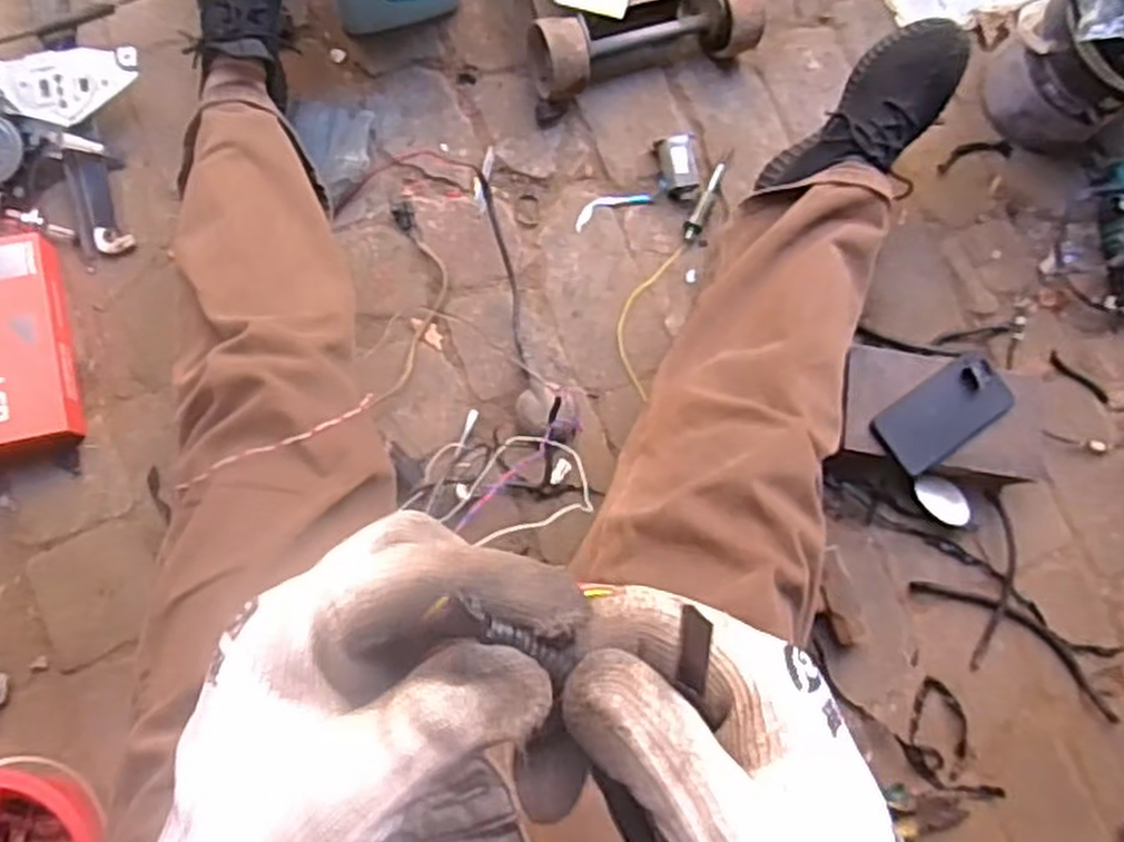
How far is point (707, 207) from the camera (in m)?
0.980
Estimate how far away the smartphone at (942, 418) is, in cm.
91.2
